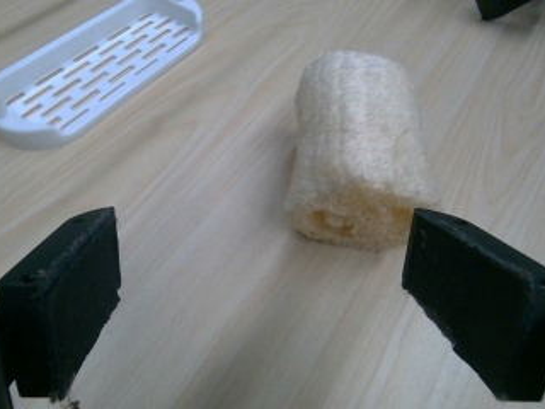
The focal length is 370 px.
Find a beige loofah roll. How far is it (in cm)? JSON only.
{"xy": [361, 183], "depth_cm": 13.7}
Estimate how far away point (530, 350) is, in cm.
6.5
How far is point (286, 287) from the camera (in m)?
0.176
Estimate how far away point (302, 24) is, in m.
0.291
